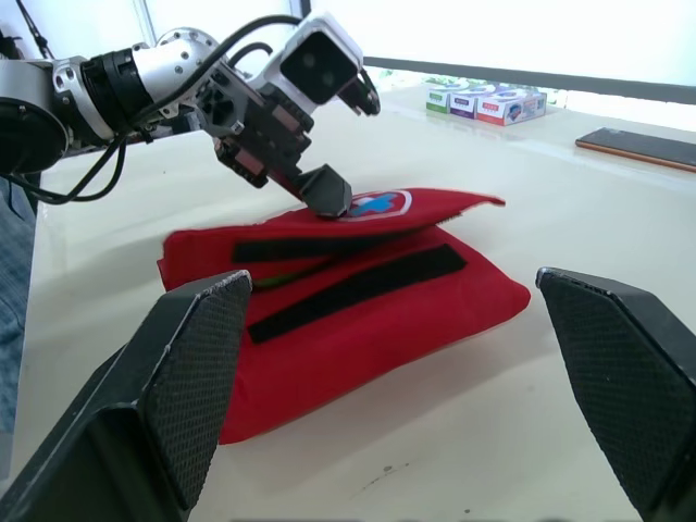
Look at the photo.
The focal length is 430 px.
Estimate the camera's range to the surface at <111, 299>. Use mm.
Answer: 335 mm
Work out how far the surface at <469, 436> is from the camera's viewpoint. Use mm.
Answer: 202 mm
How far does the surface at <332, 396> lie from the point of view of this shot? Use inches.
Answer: 8.4 in
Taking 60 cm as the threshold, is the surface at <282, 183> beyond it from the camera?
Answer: no
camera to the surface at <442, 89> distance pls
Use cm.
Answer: 70.6 cm
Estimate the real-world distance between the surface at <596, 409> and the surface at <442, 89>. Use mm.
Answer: 706 mm
